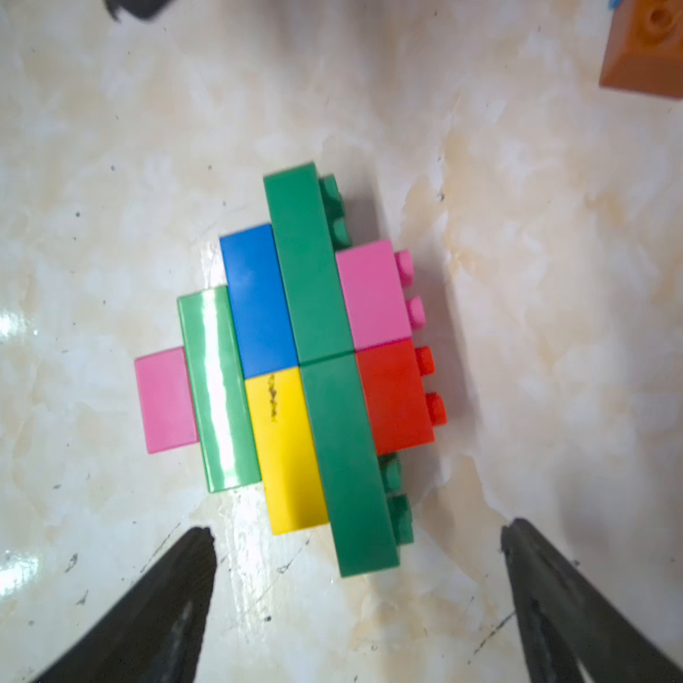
Does the small pink brick at pixel column 166, row 399 measure less than 3 cm from side to side? Answer yes or no. Yes.
camera to the small pink brick at pixel column 166, row 399 distance pls ~13.3 cm.
Guess the length of the small pink brick at pixel column 166, row 399. ~3.2 cm.
Guess how far the red brick at pixel column 396, row 402 is from the lens. ~12.5 cm.
